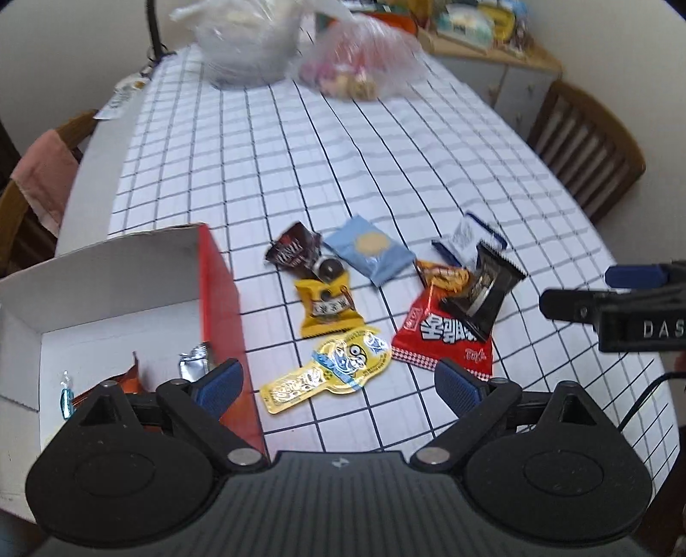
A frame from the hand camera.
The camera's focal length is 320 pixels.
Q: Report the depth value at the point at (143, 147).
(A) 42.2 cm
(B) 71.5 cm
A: (A)
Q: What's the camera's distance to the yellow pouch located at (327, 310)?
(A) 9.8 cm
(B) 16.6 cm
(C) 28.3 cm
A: (C)
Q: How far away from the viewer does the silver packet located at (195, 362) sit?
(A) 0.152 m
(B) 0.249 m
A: (B)
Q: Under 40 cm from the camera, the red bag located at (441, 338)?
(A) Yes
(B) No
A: (A)
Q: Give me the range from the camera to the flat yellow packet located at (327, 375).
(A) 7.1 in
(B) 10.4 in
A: (B)
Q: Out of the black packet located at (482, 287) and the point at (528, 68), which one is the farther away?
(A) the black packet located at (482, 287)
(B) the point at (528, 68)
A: (B)
